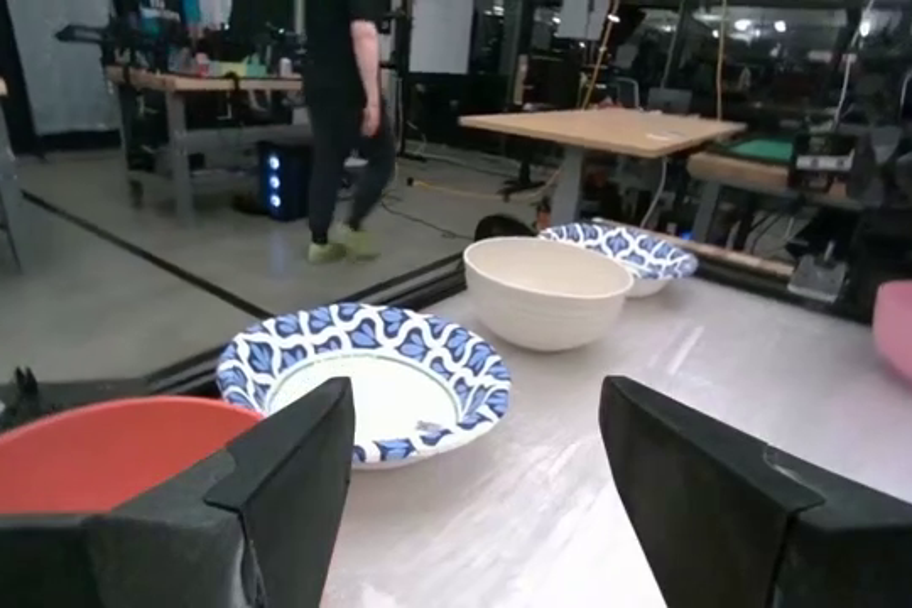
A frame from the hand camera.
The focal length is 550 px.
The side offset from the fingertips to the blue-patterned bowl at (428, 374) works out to 11 millimeters left.
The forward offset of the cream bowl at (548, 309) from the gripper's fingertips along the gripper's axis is 318 millimeters.
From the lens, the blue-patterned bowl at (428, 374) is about 416 millimeters away.
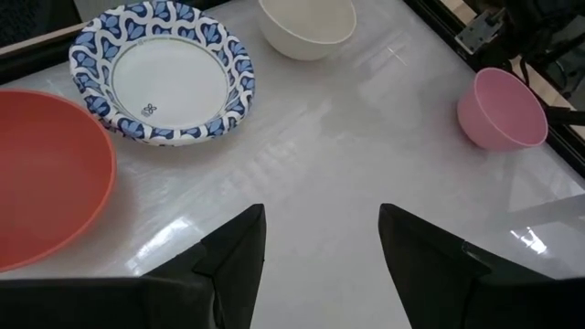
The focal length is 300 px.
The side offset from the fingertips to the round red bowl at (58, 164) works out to 243 millimeters left.
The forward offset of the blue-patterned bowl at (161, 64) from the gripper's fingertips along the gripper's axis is 283 millimeters.
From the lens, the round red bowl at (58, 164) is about 287 millimeters away.
